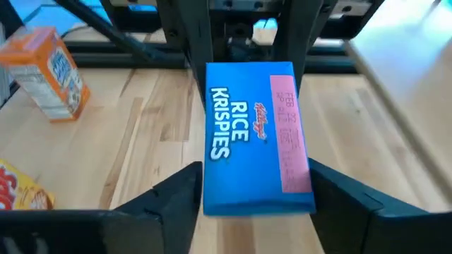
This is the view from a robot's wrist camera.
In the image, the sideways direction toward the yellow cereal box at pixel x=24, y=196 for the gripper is left.
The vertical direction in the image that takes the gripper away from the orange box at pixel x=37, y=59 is down.
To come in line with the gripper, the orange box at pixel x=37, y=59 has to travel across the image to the right.
